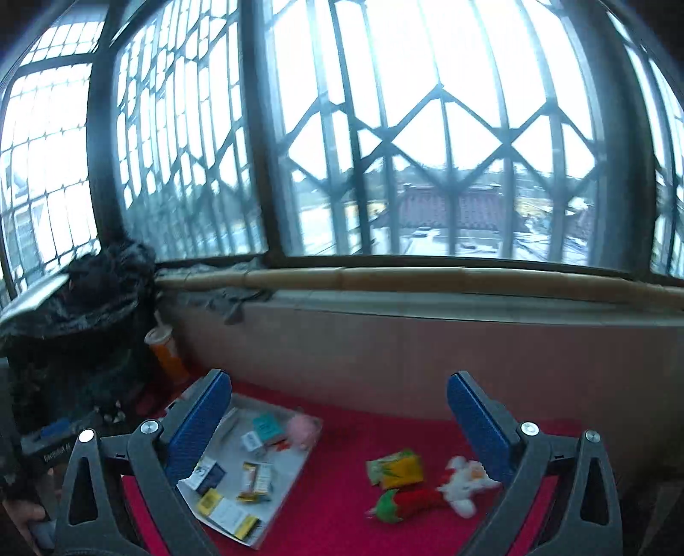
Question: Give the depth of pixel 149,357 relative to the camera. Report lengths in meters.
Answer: 0.666 meters

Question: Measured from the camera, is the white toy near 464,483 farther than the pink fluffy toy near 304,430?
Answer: no

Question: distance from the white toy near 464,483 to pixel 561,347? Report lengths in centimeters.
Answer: 28.8 centimeters

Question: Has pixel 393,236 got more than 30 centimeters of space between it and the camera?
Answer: yes

